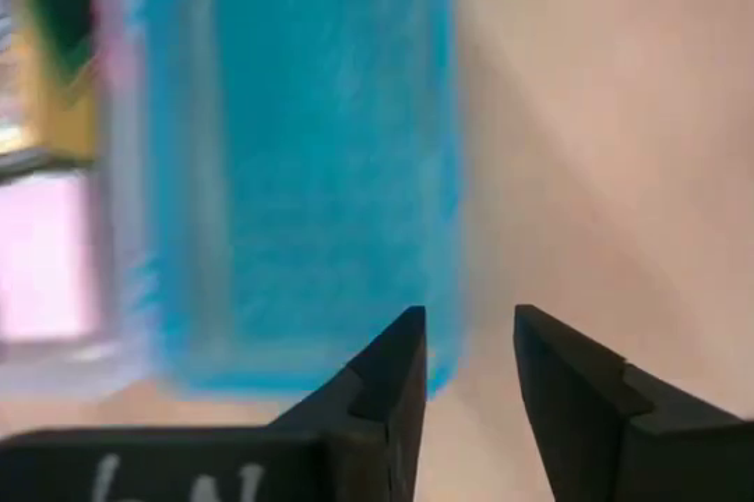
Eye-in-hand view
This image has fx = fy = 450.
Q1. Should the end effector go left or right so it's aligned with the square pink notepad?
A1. left

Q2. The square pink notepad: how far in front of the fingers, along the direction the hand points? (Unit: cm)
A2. 9.9

